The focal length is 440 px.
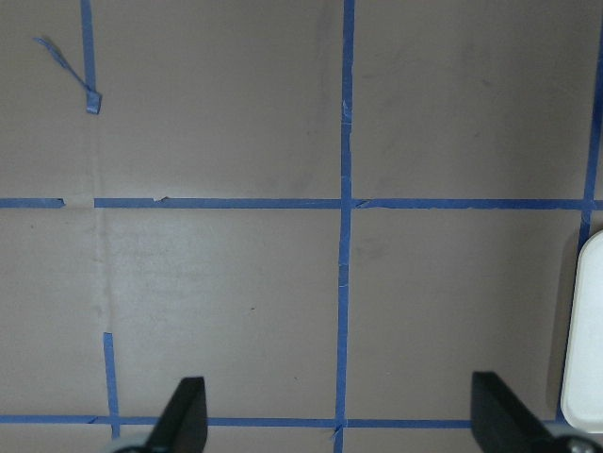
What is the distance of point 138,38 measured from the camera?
408mm

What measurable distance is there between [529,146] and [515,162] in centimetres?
2.0

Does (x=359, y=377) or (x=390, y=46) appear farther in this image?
(x=359, y=377)

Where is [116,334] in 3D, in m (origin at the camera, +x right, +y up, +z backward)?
(-0.198, -0.114, -0.462)

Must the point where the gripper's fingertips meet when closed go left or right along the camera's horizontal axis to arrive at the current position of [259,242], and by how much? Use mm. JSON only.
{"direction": "left", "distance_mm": 56}

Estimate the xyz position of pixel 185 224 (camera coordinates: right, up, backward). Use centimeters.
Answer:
(-11.9, 0.2, -44.0)

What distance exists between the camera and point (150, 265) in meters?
0.448

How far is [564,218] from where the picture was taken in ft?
1.426

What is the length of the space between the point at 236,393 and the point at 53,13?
0.416 metres

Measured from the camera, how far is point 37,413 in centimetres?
48.0

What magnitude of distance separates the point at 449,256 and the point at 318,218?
0.138 metres

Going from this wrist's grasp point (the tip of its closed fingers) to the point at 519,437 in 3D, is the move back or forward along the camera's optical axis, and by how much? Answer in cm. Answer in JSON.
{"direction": "back", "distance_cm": 4.8}

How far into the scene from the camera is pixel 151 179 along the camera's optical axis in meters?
0.432

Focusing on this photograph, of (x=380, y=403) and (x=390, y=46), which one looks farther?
(x=380, y=403)

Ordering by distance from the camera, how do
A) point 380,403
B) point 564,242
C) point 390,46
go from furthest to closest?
point 380,403 → point 564,242 → point 390,46

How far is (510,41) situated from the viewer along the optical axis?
405mm

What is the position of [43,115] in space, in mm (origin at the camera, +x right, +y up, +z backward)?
(-251, 107, -422)

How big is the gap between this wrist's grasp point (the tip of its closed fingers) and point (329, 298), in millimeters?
294

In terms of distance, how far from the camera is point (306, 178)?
0.431m

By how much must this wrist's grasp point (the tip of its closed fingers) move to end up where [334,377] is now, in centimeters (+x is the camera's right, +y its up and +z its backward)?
(2.2, -10.4, -30.9)

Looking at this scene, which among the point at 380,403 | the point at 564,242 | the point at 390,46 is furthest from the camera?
the point at 380,403

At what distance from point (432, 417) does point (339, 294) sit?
6.83 inches

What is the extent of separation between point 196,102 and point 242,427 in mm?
347

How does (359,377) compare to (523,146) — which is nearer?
(523,146)

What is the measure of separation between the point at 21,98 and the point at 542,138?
19.78 inches

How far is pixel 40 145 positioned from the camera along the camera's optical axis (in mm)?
427

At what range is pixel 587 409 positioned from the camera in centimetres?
47.0
